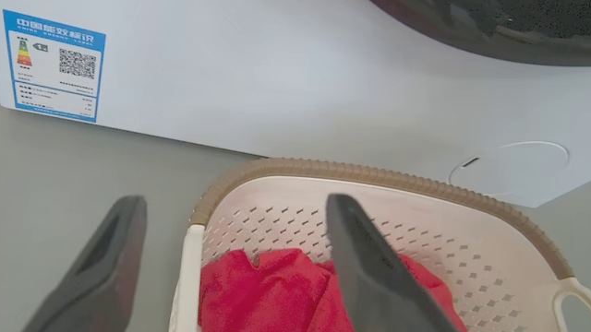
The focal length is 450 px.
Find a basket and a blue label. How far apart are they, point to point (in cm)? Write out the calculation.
Basket: at (468, 236), depth ≈ 38.3 cm
Blue label: at (54, 50), depth ≈ 35.9 cm
Gap in the image plane ≈ 37.5 cm
Depth gap = 38.3 − 35.9 = 2.4 cm
Total distance = √(gap in the image plane² + depth gap²) = √(37.5² + 2.4²) = 37.6 cm
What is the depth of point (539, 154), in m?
0.448
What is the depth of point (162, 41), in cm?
35.4
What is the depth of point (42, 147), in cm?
41.5
